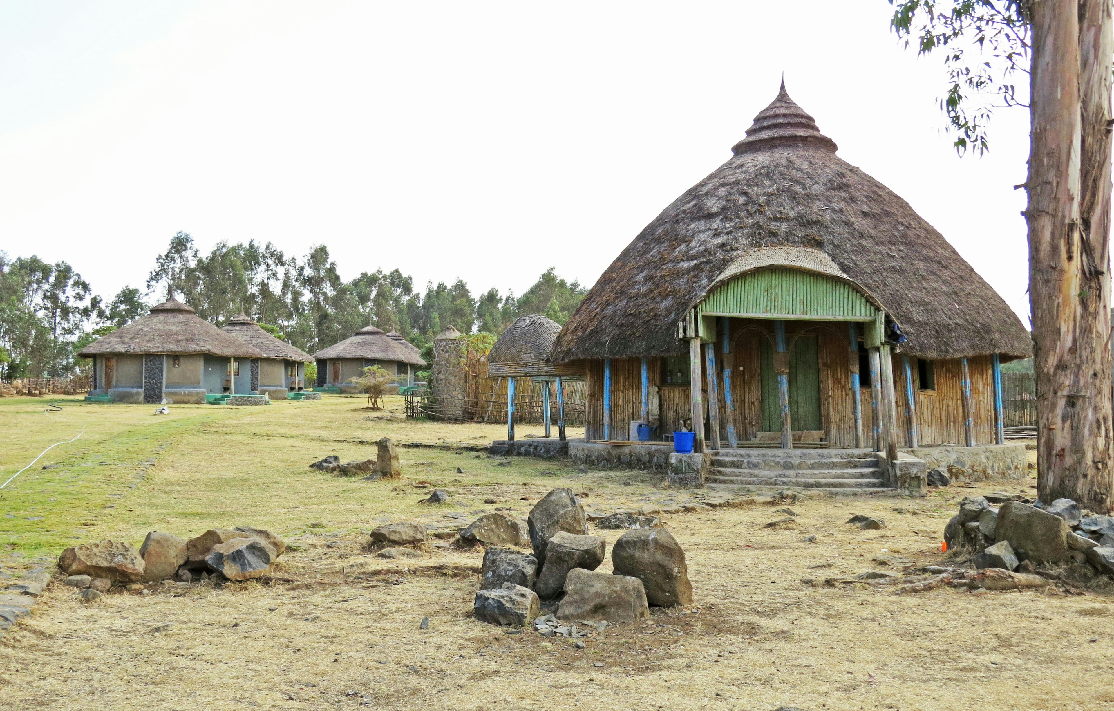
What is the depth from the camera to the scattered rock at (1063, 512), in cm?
672.3
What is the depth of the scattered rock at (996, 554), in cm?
613.7
